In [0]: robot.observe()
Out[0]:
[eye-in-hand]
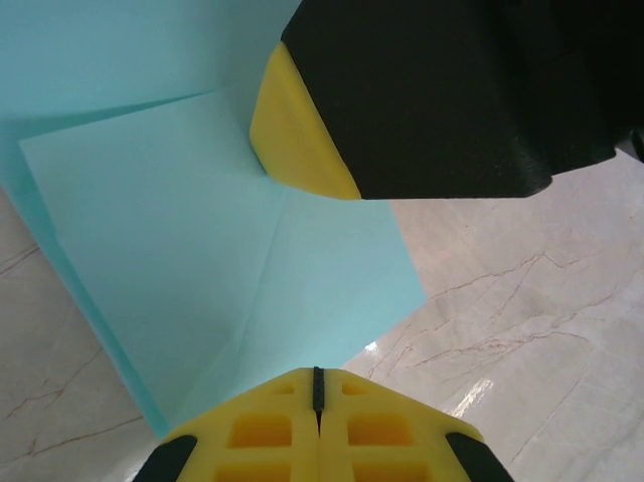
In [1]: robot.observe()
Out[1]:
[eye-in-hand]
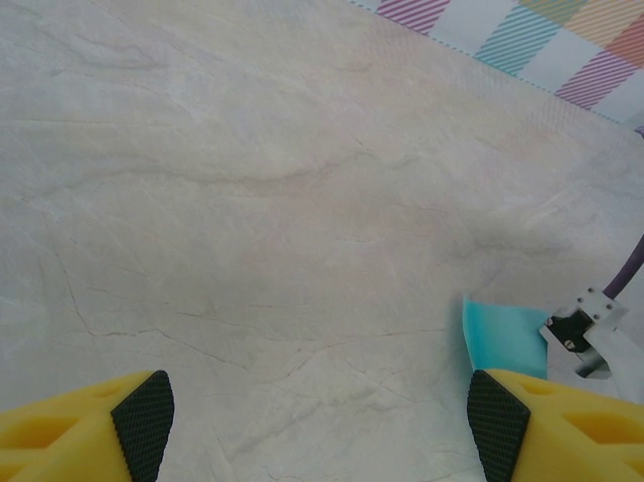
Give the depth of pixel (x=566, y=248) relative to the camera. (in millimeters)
Somewhere near 447 mm.
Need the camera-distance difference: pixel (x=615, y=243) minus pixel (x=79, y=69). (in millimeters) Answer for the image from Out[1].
Looks like 192 mm.
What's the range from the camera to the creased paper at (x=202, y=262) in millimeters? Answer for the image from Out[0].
It's 107 mm away.
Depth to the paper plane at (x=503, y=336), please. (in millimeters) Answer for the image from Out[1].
Roughly 296 mm.
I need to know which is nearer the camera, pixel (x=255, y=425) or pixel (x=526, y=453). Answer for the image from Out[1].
The closer one is pixel (x=526, y=453).
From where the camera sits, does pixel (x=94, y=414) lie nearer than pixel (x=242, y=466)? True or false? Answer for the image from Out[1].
true
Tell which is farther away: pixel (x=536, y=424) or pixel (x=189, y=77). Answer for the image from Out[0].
Pixel (x=536, y=424) is further.
